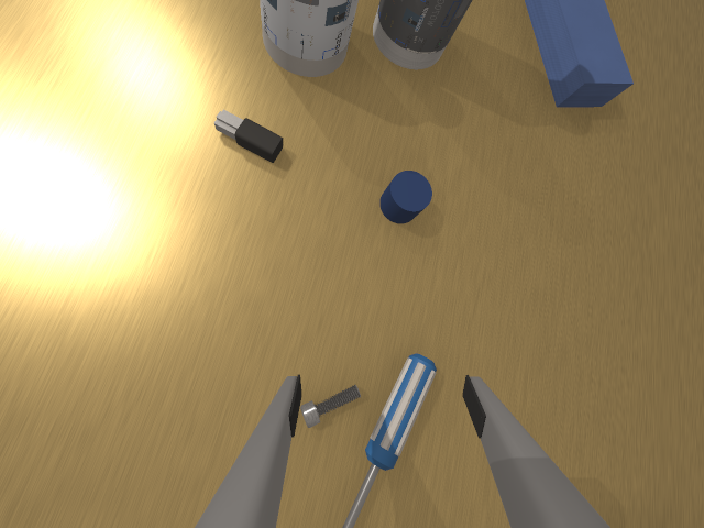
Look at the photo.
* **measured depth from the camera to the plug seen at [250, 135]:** 0.202 metres
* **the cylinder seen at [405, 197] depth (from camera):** 0.203 metres
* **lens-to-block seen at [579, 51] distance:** 0.255 metres
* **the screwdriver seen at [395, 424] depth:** 0.178 metres
